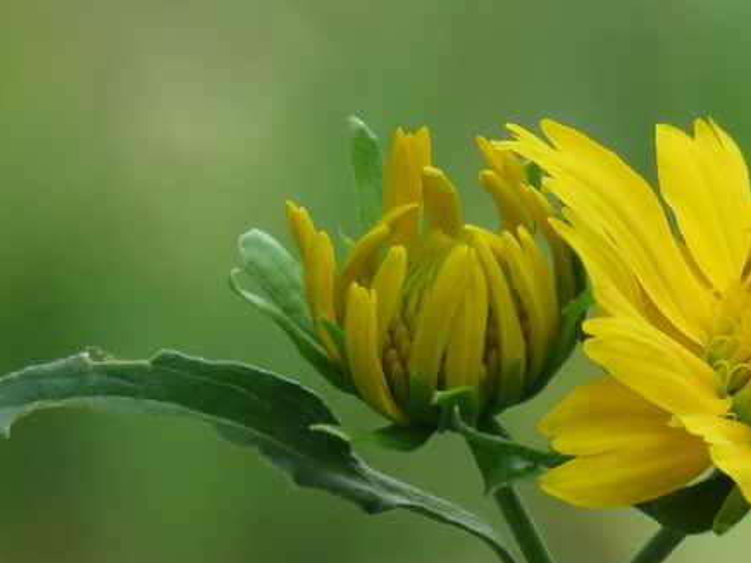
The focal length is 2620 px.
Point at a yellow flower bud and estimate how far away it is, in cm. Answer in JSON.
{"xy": [441, 291], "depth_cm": 17.7}
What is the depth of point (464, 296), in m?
0.177
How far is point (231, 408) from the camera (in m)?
0.180
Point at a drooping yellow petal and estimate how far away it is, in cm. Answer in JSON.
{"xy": [708, 198], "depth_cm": 19.6}
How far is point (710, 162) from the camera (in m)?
0.197
